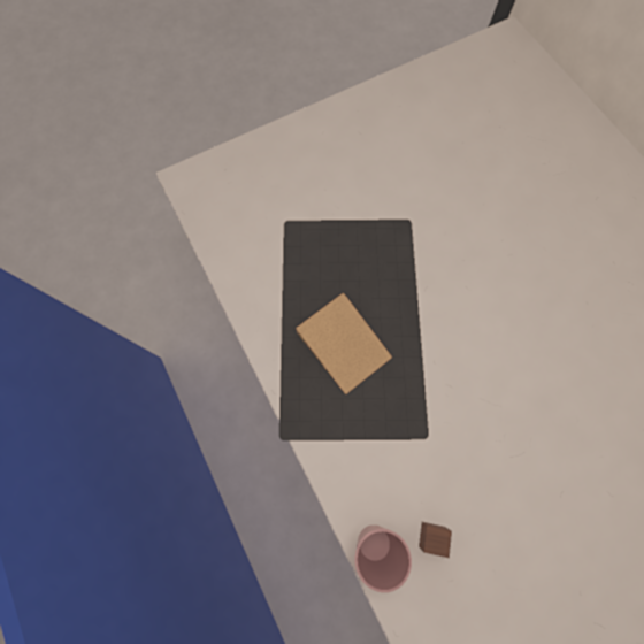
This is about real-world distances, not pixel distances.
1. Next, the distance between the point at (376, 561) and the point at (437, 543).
91 millimetres
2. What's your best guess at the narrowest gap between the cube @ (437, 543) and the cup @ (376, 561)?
35 millimetres
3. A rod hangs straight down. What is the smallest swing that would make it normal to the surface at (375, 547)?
0 deg
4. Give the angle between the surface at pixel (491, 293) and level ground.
0 deg
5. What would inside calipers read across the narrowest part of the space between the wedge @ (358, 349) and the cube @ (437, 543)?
216 millimetres
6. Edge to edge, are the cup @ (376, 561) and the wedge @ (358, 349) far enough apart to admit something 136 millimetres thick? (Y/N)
Y
